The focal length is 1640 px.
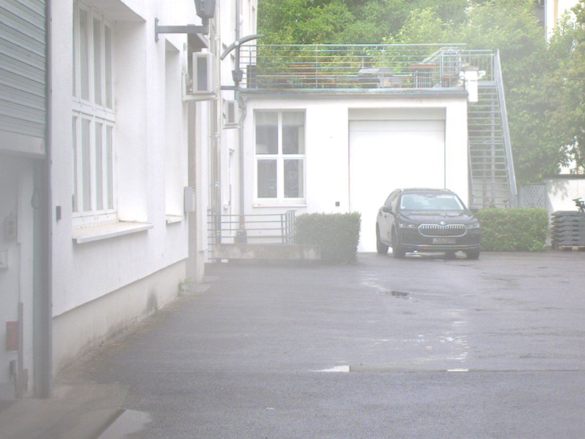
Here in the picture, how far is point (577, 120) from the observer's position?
46.4m

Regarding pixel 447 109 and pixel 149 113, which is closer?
pixel 149 113

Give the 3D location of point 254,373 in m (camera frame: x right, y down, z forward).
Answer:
(-0.28, 1.15, 12.40)

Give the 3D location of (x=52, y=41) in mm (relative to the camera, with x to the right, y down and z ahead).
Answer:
(-1656, -1215, 11352)

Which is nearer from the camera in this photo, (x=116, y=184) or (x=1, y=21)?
(x=1, y=21)

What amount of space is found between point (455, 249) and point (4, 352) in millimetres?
22933

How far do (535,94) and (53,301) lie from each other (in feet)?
136

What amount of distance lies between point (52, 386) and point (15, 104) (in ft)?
7.74

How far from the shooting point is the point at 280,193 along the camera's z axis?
41382 millimetres

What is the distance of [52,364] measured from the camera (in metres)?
11.6

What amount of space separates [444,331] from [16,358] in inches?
243

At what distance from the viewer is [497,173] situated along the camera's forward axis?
4688 cm

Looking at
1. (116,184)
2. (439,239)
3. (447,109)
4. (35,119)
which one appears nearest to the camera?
(35,119)

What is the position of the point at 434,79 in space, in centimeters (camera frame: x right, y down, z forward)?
(435, -425, 5039)

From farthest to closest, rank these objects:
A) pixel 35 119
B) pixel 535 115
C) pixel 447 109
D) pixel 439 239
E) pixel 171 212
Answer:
1. pixel 535 115
2. pixel 447 109
3. pixel 439 239
4. pixel 171 212
5. pixel 35 119

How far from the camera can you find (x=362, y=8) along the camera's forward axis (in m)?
70.8

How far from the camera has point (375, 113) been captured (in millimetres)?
41464

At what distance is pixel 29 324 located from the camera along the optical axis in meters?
11.5

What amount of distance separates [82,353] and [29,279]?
143 centimetres

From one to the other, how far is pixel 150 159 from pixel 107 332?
12.1ft

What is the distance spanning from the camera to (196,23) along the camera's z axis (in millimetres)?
21431

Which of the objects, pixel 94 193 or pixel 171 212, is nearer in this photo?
pixel 94 193

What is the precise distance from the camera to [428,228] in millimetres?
34000
